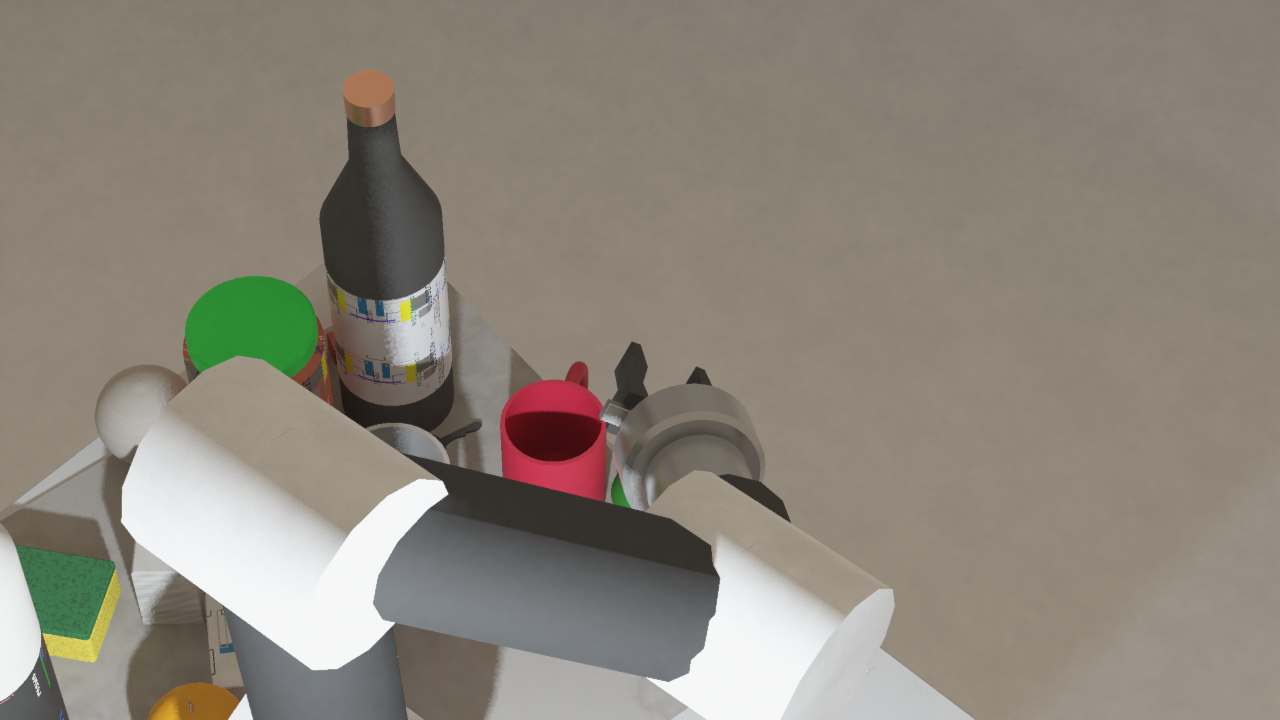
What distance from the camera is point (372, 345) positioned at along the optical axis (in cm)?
168.7

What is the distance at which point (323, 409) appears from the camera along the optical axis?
4.100 feet

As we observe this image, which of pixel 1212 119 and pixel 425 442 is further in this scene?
pixel 1212 119

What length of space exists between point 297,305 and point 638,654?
1.473 ft

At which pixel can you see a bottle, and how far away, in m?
(386, 272), 1.628 m

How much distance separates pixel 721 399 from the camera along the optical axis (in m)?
1.456

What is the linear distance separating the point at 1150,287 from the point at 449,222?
0.775 meters

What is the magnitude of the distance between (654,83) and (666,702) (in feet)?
5.005

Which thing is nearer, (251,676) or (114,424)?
(251,676)

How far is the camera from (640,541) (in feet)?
4.232

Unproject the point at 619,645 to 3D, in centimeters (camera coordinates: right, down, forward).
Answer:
(-1.0, 13.9, 128.9)

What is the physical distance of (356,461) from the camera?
121.7 cm

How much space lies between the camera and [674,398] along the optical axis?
1.451 m

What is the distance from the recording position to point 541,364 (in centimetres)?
282.8

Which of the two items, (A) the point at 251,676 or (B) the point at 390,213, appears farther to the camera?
(B) the point at 390,213

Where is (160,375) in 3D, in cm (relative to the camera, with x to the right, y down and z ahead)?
(-31.1, 1.0, 172.0)

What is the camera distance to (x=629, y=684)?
1.658m

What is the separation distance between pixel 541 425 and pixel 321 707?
434mm
